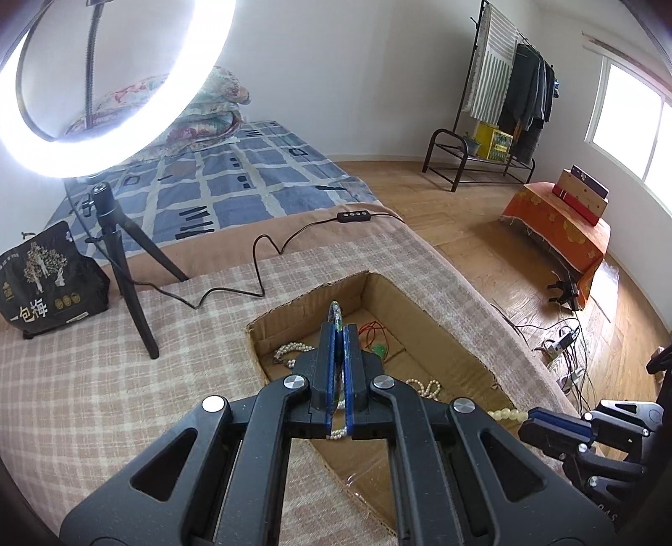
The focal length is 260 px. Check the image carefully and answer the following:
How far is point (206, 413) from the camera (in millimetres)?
60

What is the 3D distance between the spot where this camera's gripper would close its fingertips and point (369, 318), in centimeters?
19.9

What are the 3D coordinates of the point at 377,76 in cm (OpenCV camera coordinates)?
(26.8, -122.8, 134.4)

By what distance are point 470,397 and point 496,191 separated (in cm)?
217.4

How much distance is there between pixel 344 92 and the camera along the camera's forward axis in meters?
1.35

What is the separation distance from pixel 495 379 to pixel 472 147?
6.129ft

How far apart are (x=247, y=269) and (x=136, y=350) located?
0.658 feet

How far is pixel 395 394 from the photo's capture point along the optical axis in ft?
0.24

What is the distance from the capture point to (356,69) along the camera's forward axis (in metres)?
1.26

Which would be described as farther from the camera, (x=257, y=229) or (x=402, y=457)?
(x=257, y=229)

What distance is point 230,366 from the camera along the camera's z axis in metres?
0.25

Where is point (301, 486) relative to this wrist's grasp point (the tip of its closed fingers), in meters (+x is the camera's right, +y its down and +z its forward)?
(-0.032, 0.166, 0.038)

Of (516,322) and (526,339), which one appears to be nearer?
(526,339)

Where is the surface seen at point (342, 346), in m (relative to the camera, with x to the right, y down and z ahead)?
(0.003, 0.036, 0.110)

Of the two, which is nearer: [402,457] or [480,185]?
[402,457]

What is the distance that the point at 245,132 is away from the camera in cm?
103.1

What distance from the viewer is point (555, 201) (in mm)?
1124

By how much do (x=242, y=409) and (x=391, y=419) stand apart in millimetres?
46

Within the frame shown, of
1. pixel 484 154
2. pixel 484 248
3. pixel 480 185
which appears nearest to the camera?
pixel 484 248

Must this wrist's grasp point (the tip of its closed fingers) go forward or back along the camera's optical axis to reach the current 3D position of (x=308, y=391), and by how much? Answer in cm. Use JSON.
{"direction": "back", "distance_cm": 5.3}

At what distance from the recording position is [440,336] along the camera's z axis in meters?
0.26

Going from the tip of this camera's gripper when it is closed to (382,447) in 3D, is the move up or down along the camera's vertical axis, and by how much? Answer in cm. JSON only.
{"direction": "down", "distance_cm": 14.3}

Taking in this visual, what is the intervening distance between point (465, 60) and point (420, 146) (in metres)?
0.94

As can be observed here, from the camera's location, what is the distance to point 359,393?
0.07 metres

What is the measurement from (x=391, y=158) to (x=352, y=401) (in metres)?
2.03

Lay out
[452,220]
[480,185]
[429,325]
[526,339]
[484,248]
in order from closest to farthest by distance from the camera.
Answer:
[429,325] < [526,339] < [484,248] < [452,220] < [480,185]

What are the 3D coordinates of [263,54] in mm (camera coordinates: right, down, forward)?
(-388, -1114, 992)
